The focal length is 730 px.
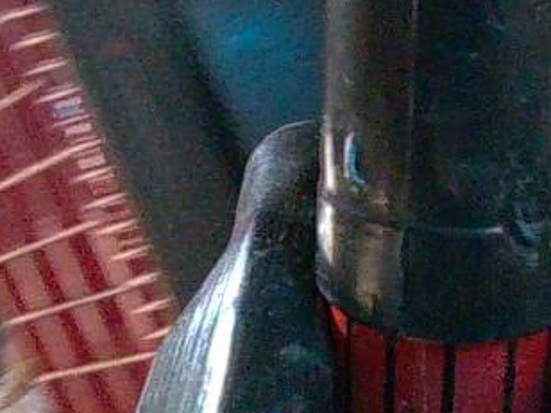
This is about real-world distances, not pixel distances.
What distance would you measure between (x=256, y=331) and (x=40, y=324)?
54.4 cm

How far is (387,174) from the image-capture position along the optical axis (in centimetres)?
5.7

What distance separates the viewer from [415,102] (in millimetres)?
55

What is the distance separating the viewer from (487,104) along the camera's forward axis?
0.054 m

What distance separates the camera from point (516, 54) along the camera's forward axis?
53 mm

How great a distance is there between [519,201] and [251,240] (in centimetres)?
2.5

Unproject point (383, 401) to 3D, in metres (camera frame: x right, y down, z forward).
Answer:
(0.009, 0.016, 0.062)

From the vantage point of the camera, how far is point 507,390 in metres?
0.060

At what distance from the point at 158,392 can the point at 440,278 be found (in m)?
0.025

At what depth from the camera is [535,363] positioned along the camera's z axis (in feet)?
0.196

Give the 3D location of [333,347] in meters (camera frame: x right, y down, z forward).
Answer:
(0.005, 0.012, 0.063)

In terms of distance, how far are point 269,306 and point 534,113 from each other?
0.026 metres

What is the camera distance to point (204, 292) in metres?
0.067

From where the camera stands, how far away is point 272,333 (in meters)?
0.059

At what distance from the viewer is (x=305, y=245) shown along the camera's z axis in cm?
6.8

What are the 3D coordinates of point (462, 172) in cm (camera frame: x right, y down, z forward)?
(1.4, -0.3, 5.5)
